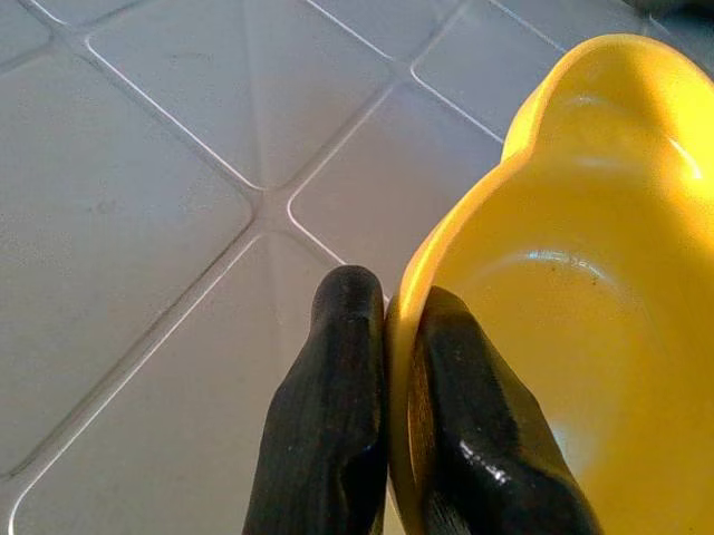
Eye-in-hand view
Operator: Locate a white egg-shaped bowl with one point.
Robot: This photo doesn't show any white egg-shaped bowl.
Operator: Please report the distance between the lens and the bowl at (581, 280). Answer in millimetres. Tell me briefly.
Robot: Close to 135 mm.
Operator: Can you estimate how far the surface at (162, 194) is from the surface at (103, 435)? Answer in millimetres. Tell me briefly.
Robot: Best guess: 77 mm.
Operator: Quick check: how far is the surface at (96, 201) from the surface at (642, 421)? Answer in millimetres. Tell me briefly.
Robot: 181 mm
